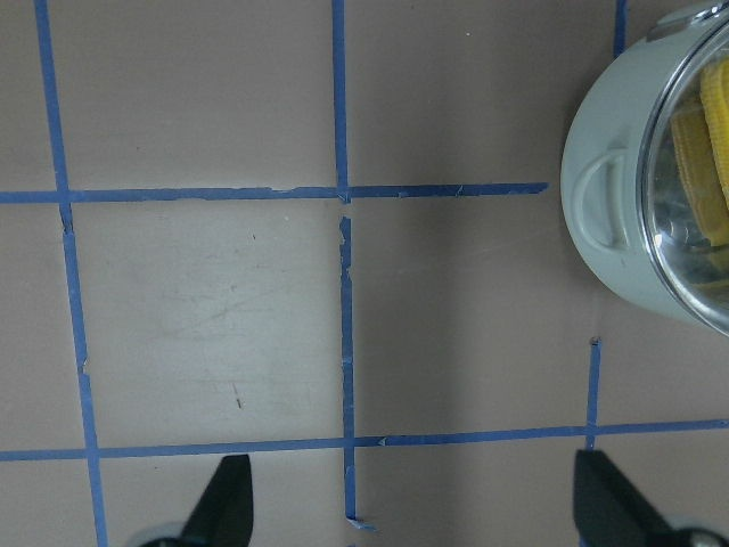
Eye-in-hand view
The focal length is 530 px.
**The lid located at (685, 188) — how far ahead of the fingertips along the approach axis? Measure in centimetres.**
30.7

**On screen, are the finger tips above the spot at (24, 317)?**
no

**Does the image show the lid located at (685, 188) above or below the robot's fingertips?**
above

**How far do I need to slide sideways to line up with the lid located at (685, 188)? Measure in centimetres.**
right by 26.3

